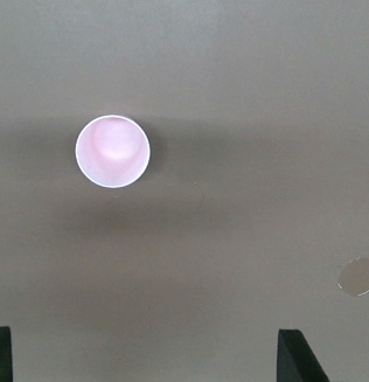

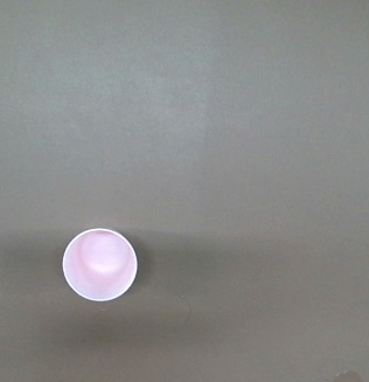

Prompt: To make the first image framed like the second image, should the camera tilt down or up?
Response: up

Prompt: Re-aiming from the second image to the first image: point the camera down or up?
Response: down

